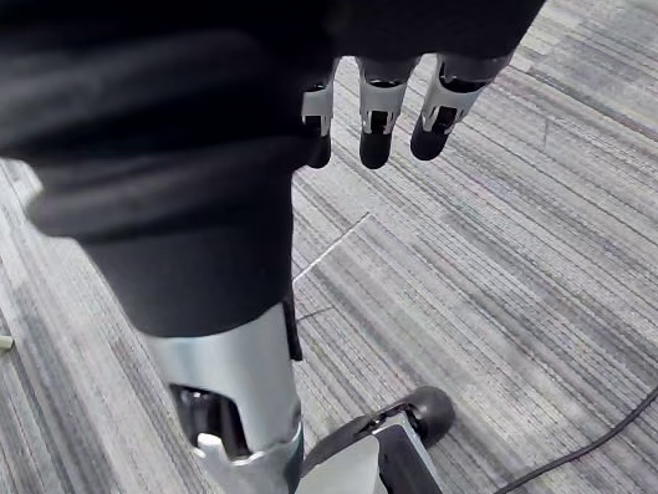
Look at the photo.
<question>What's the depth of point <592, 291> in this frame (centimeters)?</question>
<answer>About 45.9 cm</answer>
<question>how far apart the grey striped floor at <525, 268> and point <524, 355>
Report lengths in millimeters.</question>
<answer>About 109 mm</answer>
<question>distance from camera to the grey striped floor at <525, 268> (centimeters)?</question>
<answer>About 48.6 cm</answer>
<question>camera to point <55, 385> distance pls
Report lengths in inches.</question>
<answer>About 22.4 in</answer>
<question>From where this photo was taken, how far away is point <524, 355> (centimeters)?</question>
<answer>About 44.8 cm</answer>
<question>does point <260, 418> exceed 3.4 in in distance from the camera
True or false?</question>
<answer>False</answer>
